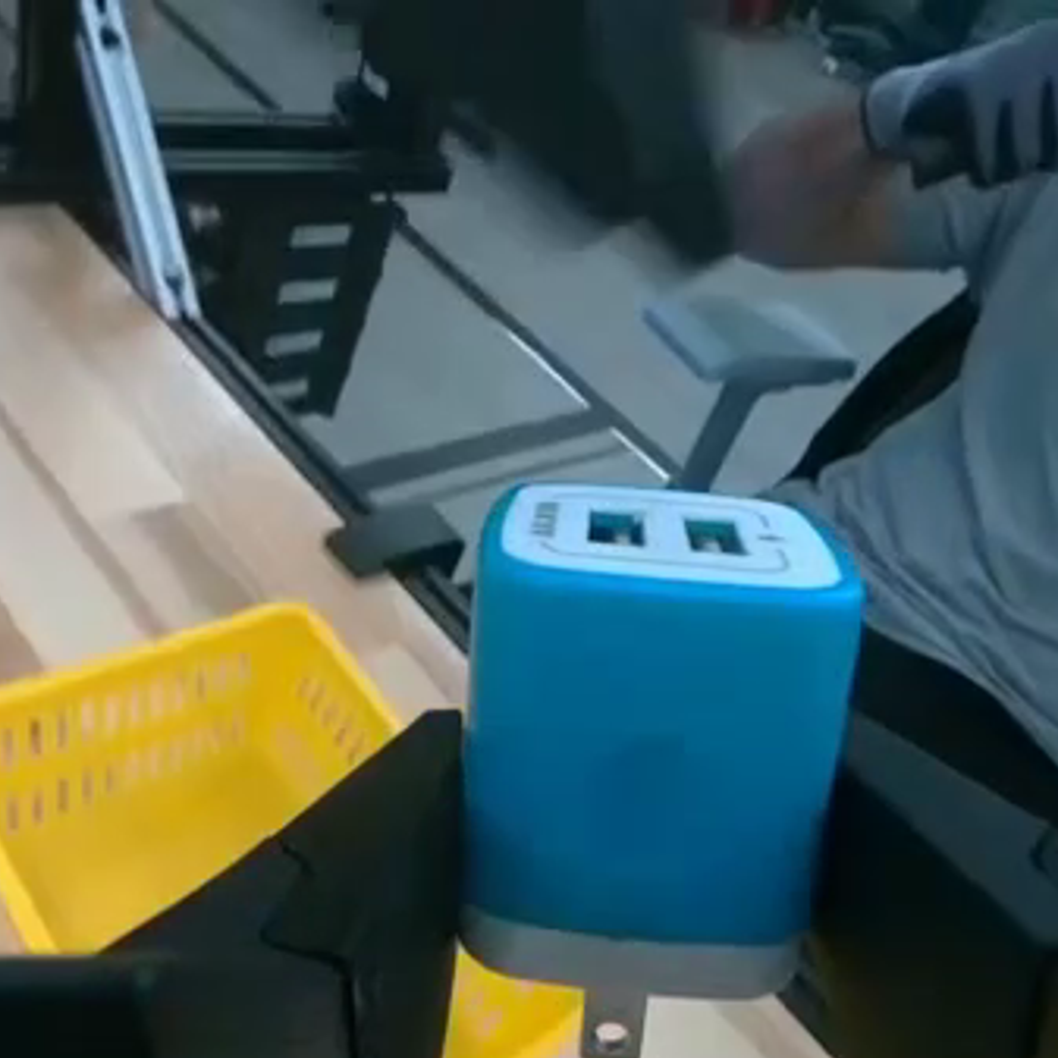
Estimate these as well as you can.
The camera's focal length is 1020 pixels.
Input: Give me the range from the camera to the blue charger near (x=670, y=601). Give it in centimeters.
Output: 8.1
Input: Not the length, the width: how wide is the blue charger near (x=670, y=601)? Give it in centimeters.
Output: 3.0
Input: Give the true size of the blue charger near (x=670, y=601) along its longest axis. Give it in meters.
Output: 0.044
